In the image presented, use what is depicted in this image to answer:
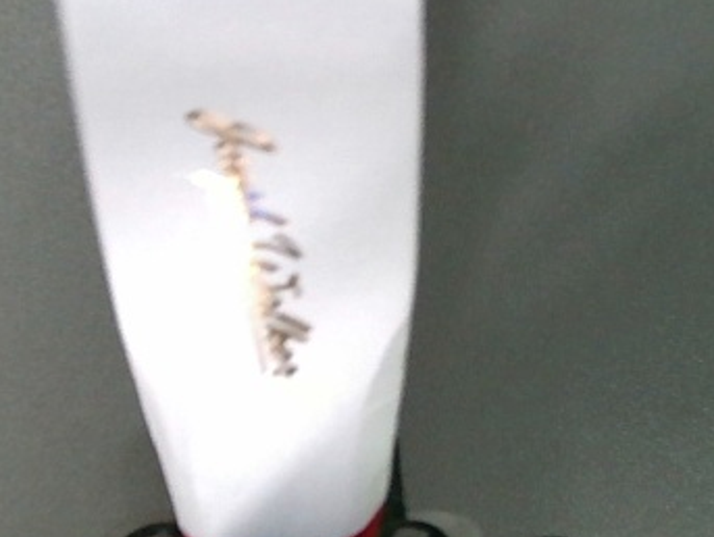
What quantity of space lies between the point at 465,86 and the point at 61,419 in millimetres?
124

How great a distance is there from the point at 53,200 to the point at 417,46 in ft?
0.373

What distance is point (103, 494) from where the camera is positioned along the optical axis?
0.205 metres

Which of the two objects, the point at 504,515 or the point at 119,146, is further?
the point at 504,515

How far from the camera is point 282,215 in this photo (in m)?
0.097

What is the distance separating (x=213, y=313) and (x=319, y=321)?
0.043ft

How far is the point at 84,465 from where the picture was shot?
0.202 metres

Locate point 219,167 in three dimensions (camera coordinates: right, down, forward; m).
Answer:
(-0.016, -0.012, 0.095)

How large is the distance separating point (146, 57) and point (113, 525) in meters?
0.152

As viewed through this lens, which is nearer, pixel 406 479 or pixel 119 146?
pixel 119 146

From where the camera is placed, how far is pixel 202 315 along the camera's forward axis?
0.100m

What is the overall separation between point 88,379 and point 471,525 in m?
0.102

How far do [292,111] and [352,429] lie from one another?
0.042 m

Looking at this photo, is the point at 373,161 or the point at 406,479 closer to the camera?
the point at 373,161

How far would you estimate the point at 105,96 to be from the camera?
9.2 centimetres

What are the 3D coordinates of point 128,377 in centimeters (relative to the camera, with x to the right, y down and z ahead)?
(-5.5, 2.6, 19.5)

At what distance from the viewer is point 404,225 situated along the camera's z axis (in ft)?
0.334

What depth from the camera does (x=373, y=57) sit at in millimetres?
92

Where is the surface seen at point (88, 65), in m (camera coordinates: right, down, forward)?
(-0.031, -0.023, 0.090)

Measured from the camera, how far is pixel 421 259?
18.6cm

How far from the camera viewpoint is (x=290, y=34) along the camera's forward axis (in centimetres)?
9.0
